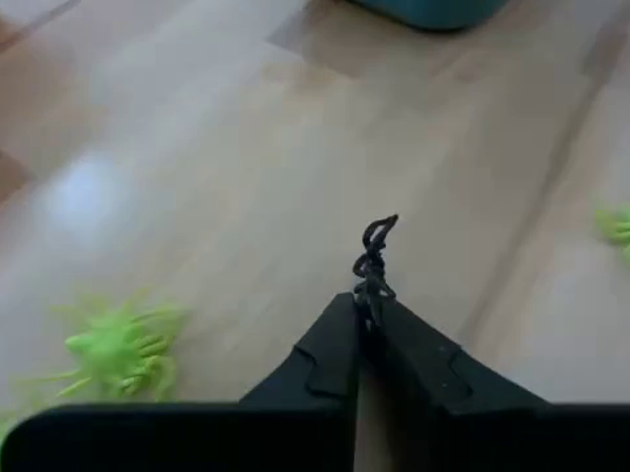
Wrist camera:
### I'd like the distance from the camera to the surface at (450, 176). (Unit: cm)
13.3

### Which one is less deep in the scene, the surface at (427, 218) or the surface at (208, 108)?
surface at (427, 218)

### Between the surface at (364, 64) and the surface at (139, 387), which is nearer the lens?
surface at (139, 387)

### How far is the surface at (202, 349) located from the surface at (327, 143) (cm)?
7.6

